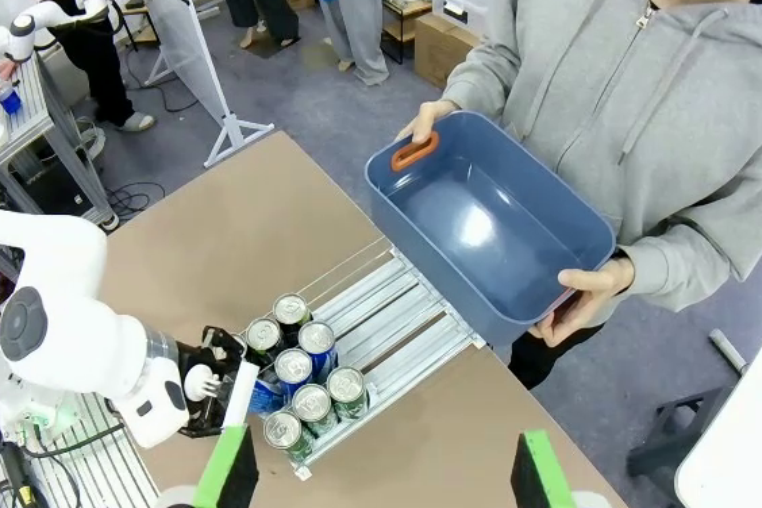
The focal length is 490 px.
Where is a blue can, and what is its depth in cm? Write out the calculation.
Location: (293, 368)
Endpoints: (288, 351), (300, 387)
Apparent span = √((300 − 288)² + (387 − 351)²) = 38 px
Real span ≈ 5.3 cm
Depth = focal length × real span / apparent span = 490 × 5.3 / 38 = 68.3 cm
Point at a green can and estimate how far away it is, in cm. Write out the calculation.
Location: (345, 384)
Endpoints: (333, 399), (365, 386)
Apparent span = √((365 − 333)² + (399 − 386)²) = 35 px
Real span ≈ 4.7 cm
Depth = focal length × real span / apparent span = 490 × 4.7 / 35 = 65.8 cm
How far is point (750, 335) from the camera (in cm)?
171.5
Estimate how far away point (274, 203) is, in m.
0.957
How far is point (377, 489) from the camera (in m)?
0.714
